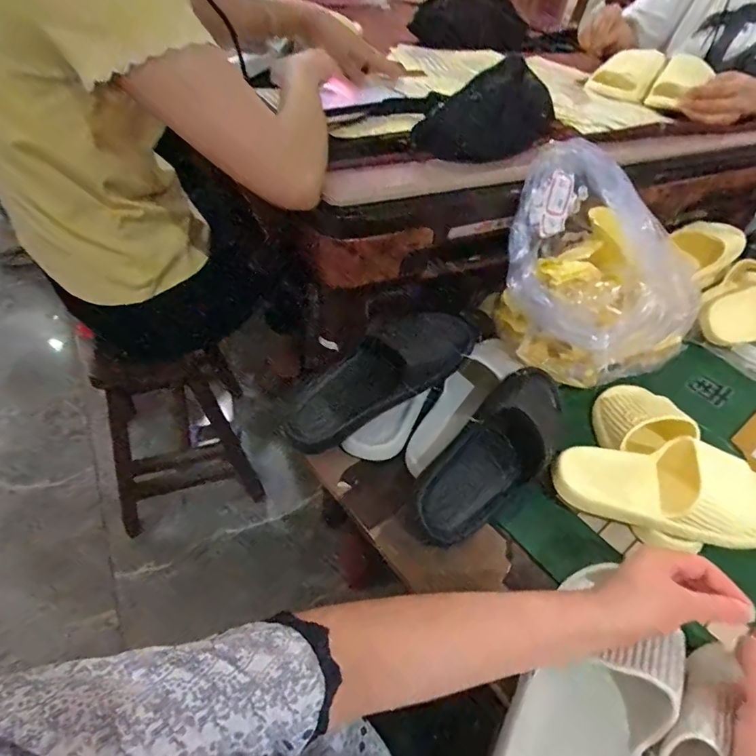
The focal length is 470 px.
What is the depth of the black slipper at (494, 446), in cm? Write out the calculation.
Edge pixels: (557, 385), (423, 539)
Real size across the view ≈ 23.6 cm
Size in pixels = sqrt((557 - 423)^2 + (539 - 385)^2) = 204 px
Depth = focal length * real size / size in pixels = 470 * 23.6 / 204 = 54.4 cm
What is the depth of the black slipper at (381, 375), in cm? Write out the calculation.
Edge pixels: (283, 432), (467, 320)
Real size across the view ≈ 28.0 cm
Size in pixels = sqrt((467 - 283)^2 + (432 - 320)^2) = 215 px
Depth = focal length * real size / size in pixels = 470 * 28.0 / 215 = 61.2 cm
